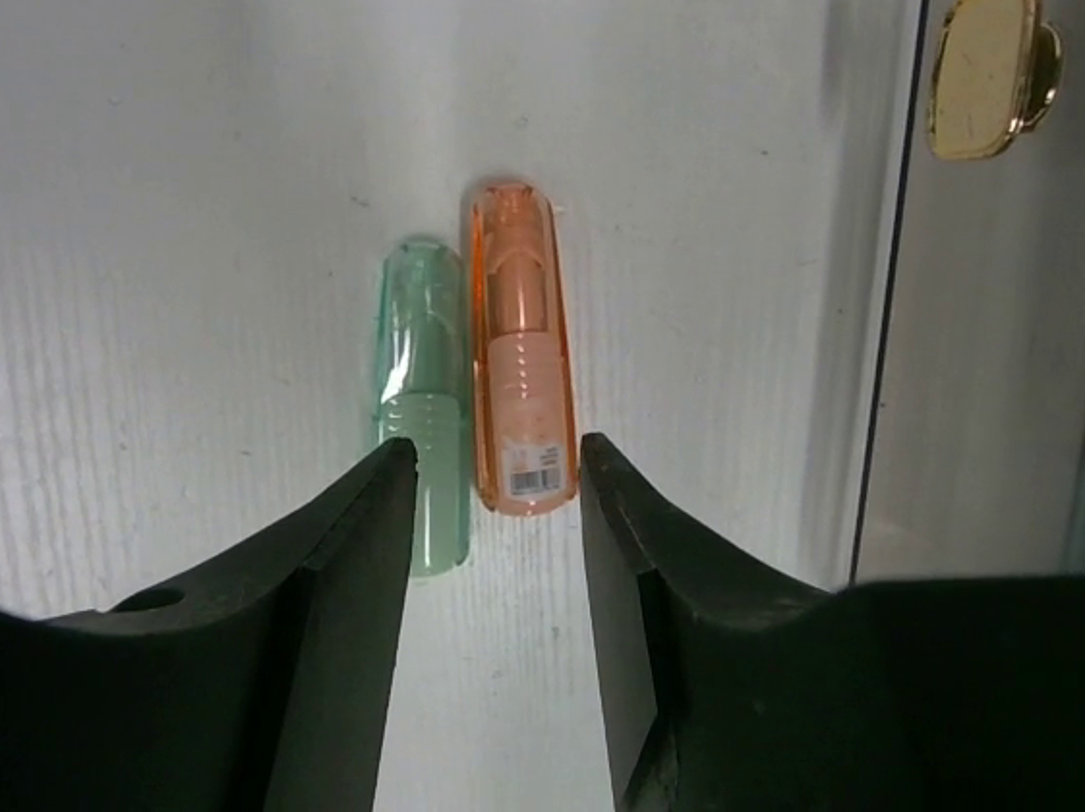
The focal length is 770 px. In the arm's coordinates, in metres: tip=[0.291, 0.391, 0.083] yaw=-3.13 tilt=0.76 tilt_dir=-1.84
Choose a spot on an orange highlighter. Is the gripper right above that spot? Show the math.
Orange highlighter: at (523, 377)
Going straight down, the gripper lands at: (458, 405)
Gap right in the picture ≈ 0.016 m
Gap up in the picture ≈ 0.007 m
Picture right, in the arm's axes = (cos(yaw), sin(yaw)) = (cos(-3.13), sin(-3.13)) = (-1.000, -0.012)
Picture up, in the arm's axes = (-sin(yaw), cos(yaw)) = (0.012, -1.000)
Move = gap right × picture right + gap up × picture up = 0.016 × (-1.000, -0.012) + 0.007 × (0.012, -1.000) = (-0.016, -0.007) m
Target = tip + move = (0.291, 0.391) + (-0.016, -0.007) = (0.275, 0.384) m
Distance to move = √((-0.016)² + (-0.007)²) = 0.017 m
Lined up (within 0.02 m)? 0.017 < 0.02, so yes
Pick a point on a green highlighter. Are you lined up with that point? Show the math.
Green highlighter: at (424, 376)
Going straight down, the gripper lands at: (458, 405)
Gap right in the picture ≈ -0.008 m
Gap up in the picture ≈ 0.008 m
Picture right, in the arm's axes = (cos(yaw), sin(yaw)) = (cos(-3.13), sin(-3.13)) = (-1.000, -0.012)
Picture up, in the arm's axes = (-sin(yaw), cos(yaw)) = (0.012, -1.000)
Move = gap right × picture right + gap up × picture up = -0.008 × (-1.000, -0.012) + 0.008 × (0.012, -1.000) = (0.008, -0.008) m
Target = tip + move = (0.291, 0.391) + (0.008, -0.008) = (0.299, 0.383) m
Distance to move = √(0.008² + (-0.008)²) = 0.011 m
Lined up (within 0.02 m)? 0.011 < 0.02, so yes
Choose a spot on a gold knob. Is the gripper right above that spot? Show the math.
Gold knob: at (998, 53)
Going straight down, the gripper lands at: (458, 405)
Gap right in the picture ≈ 0.113 m
Gap up in the picture ≈ 0.081 m
Picture right, in the arm's axes = (cos(yaw), sin(yaw)) = (cos(-3.13), sin(-3.13)) = (-1.000, -0.012)
Picture up, in the arm's axes = (-sin(yaw), cos(yaw)) = (0.012, -1.000)
Move = gap right × picture right + gap up × picture up = 0.113 × (-1.000, -0.012) + 0.081 × (0.012, -1.000) = (-0.112, -0.082) m
Target = tip + move = (0.291, 0.391) + (-0.112, -0.082) = (0.179, 0.309) m
Distance to move = √((-0.112)² + (-0.082)²) = 0.139 m
Lined up (within 0.02 m)? 0.139 ≥ 0.02, so no
